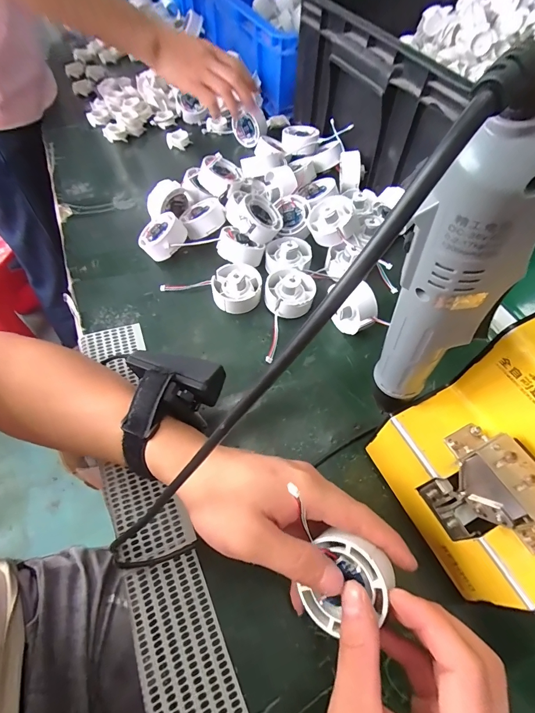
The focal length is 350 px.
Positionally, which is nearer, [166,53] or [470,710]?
[470,710]

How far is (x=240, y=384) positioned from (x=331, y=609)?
18.7cm

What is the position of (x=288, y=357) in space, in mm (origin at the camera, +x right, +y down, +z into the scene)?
(8, 0, 123)

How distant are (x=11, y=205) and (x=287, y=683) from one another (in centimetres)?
77.2

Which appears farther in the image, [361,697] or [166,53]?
[166,53]

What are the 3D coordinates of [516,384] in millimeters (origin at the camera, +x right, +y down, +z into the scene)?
(146, 17, 203)

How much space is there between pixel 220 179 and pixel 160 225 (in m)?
0.09

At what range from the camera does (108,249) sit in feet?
1.49

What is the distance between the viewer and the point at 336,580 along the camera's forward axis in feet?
0.64

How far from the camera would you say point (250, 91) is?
0.49 m

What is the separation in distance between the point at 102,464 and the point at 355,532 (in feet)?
0.64

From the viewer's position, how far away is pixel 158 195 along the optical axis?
0.43 metres

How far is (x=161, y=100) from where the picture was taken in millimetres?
599

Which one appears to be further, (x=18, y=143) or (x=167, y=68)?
(x=18, y=143)

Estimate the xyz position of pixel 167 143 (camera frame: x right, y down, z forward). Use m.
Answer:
(-0.163, -0.345, 0.561)

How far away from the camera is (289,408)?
320 millimetres

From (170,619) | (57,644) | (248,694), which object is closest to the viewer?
(248,694)

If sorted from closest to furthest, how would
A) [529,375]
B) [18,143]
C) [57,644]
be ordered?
[529,375] < [57,644] < [18,143]

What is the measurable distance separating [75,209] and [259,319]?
1.030ft

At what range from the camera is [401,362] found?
7.81 inches

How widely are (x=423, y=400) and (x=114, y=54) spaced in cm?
93.6

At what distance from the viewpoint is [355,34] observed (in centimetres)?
41.8

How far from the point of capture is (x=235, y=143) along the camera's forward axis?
574 millimetres
